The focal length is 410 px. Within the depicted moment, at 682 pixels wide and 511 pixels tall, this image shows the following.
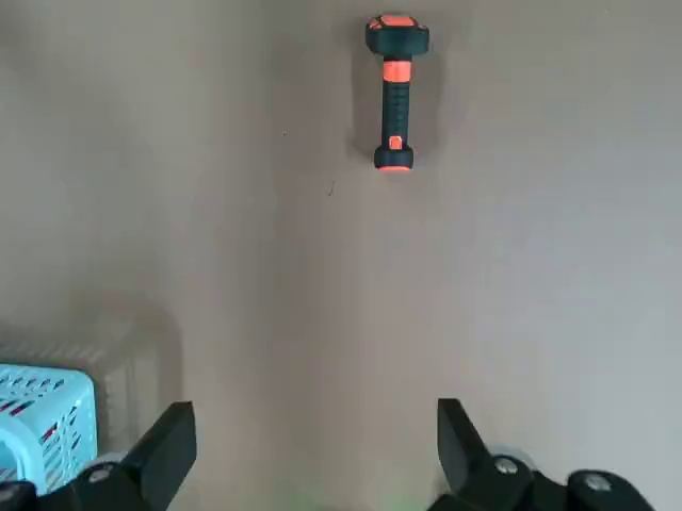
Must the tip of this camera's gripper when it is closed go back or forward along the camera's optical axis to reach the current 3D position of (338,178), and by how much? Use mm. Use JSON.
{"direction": "forward", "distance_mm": 413}

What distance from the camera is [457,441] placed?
0.112 m

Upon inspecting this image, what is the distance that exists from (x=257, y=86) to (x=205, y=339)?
377 millimetres

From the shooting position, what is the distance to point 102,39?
0.535 meters

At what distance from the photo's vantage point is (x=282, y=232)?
1.934 feet

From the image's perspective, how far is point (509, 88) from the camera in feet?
1.747

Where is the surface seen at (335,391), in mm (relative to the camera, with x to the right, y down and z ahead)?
(-11, 211, 649)

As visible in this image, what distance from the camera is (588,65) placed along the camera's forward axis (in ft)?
1.715

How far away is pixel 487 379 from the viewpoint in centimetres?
63.5

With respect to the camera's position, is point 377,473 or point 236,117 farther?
point 377,473

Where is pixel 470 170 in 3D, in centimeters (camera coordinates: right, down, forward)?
(17.4, -11.8, 56.0)

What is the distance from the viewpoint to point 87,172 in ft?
1.898

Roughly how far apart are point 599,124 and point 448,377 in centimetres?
41.4

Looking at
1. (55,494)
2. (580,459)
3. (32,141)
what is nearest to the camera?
(55,494)

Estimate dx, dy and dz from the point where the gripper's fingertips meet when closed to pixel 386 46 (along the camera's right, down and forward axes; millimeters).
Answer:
(57, -287, 295)

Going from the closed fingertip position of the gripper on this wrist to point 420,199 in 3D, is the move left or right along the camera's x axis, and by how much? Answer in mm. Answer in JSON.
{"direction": "right", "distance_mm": 117}

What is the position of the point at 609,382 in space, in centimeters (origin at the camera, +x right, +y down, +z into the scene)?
(41.1, 19.3, 63.0)

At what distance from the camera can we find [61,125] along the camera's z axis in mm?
564

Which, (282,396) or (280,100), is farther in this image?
(282,396)

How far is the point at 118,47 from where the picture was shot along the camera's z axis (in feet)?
1.759

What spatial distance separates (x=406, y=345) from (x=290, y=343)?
177 mm

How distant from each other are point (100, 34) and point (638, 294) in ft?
2.705

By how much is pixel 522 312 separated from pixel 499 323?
3.7 centimetres

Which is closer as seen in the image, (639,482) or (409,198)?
(409,198)

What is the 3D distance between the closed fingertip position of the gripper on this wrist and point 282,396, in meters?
0.532

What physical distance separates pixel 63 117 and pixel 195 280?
28.5 cm

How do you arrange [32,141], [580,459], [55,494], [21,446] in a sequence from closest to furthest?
[55,494], [21,446], [32,141], [580,459]
